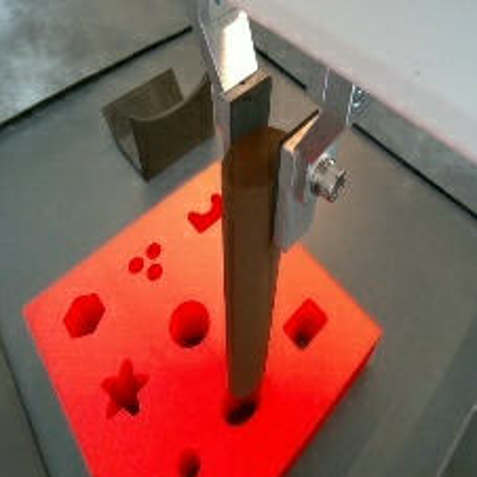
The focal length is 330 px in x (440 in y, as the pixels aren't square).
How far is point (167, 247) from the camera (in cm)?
32.6
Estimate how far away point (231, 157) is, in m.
0.127
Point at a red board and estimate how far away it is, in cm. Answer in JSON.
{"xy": [131, 340], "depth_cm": 28.0}
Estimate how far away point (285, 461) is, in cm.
23.7
